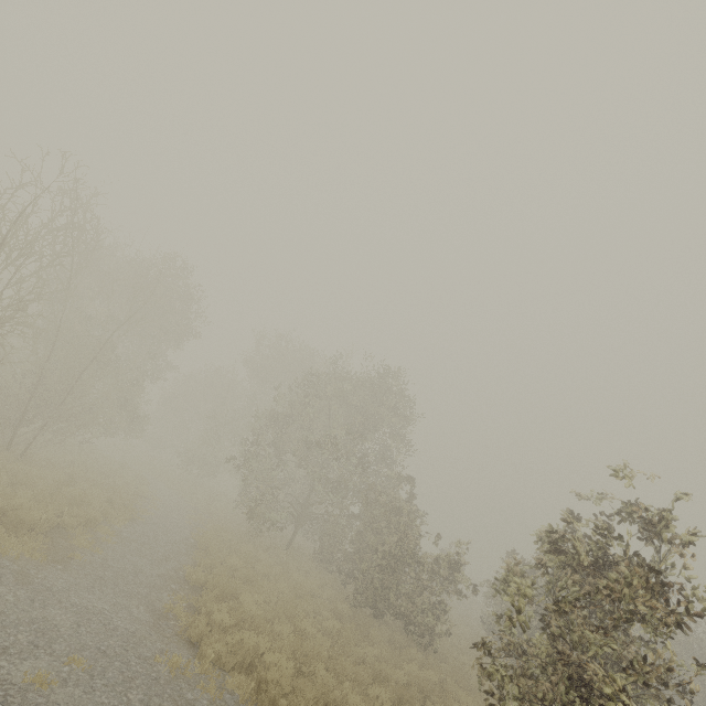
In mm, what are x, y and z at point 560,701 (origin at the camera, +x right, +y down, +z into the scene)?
(3155, 5280, 5355)

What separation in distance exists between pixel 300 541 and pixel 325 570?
20.4ft

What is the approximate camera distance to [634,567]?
4.71m

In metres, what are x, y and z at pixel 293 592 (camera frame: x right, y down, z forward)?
(-2.20, 8.96, 13.18)

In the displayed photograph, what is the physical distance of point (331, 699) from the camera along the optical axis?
7332 millimetres

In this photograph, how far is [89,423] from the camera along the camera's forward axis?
15172 millimetres

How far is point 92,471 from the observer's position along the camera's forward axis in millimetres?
17109

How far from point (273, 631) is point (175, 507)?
13957 mm

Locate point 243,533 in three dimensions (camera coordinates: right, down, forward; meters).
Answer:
(-5.89, 9.68, 18.95)

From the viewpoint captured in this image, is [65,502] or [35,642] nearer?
[35,642]

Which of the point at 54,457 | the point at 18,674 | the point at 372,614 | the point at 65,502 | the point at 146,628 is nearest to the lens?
the point at 18,674

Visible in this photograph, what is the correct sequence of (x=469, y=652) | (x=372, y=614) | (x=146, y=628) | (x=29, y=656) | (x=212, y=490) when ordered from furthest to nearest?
(x=212, y=490)
(x=469, y=652)
(x=372, y=614)
(x=146, y=628)
(x=29, y=656)

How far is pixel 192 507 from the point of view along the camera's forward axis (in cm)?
2286

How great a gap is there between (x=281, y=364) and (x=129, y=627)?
2671 centimetres

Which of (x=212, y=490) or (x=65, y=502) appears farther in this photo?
(x=212, y=490)

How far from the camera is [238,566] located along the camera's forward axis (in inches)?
515

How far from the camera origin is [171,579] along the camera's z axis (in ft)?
34.9

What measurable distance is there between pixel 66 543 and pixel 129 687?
6.37 meters

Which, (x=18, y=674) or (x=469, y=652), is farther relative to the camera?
(x=469, y=652)

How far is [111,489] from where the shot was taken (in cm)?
1576

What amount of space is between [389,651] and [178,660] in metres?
7.32

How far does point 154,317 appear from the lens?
79.0 feet

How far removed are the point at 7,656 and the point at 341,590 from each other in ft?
46.1
